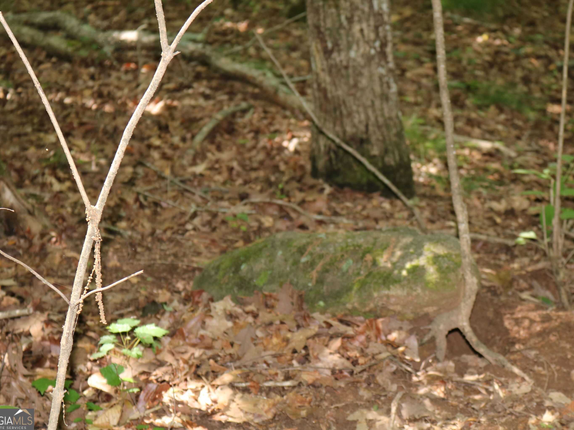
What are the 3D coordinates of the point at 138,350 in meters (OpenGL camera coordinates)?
(-0.83, -0.76, -5.95)

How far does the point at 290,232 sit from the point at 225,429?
2997 millimetres

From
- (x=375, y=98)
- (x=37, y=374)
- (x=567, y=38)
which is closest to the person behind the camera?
(x=37, y=374)

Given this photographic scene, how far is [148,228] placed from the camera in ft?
29.4

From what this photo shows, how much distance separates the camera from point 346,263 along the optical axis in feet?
23.5

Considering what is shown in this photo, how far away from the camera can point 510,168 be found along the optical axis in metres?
11.7

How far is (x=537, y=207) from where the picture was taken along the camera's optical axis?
376 inches

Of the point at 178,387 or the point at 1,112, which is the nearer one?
the point at 178,387

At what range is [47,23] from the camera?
14.5m

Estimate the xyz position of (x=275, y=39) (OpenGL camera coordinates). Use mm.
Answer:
(-167, 2548, -15415)

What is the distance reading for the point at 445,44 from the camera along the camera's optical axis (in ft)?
52.8

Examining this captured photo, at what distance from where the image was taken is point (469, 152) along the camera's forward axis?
12.0m

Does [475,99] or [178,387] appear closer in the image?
[178,387]

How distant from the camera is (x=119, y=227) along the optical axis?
881 centimetres

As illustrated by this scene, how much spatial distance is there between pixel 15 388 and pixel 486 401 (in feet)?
8.02

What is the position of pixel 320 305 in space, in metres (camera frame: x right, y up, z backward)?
(0.22, -0.59, -7.00)

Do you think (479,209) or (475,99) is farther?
(475,99)

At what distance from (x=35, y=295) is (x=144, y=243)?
209 cm

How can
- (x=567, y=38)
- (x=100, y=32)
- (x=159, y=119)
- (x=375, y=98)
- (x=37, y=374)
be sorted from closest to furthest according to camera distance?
(x=37, y=374) → (x=567, y=38) → (x=375, y=98) → (x=159, y=119) → (x=100, y=32)

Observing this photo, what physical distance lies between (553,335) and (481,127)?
22.2 ft

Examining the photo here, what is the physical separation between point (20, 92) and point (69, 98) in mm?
540

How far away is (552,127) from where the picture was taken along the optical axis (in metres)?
13.3

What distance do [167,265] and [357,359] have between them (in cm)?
242
